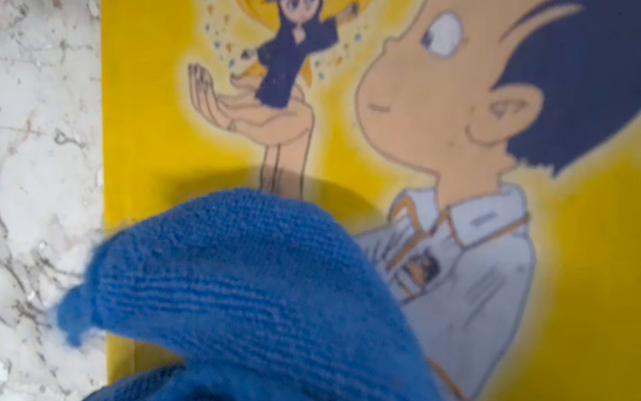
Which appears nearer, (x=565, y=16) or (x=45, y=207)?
(x=565, y=16)

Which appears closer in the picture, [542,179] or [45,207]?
[542,179]

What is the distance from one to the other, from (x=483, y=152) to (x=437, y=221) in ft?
0.047

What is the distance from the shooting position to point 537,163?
0.090 metres

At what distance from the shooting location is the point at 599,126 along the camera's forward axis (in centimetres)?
8.8

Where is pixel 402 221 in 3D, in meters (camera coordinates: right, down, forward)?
(0.015, 0.004, 0.094)

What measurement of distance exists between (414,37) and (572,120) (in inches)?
1.21

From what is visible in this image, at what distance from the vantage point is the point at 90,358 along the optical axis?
119 millimetres

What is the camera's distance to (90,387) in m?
0.119

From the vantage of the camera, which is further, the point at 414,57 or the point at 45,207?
the point at 45,207

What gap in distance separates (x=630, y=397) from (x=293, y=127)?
7.5cm

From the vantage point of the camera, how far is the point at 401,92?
95 millimetres

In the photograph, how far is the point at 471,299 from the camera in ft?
0.299

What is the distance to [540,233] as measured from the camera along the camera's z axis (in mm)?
88

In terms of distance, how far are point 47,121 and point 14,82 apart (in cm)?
1.6

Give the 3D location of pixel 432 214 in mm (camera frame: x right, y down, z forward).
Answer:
(21, 3, 93)

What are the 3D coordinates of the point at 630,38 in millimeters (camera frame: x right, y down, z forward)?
(51, -25, 87)

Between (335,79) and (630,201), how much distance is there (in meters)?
0.055

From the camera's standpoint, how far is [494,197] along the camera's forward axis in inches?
3.58

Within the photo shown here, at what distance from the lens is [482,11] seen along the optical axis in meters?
0.092
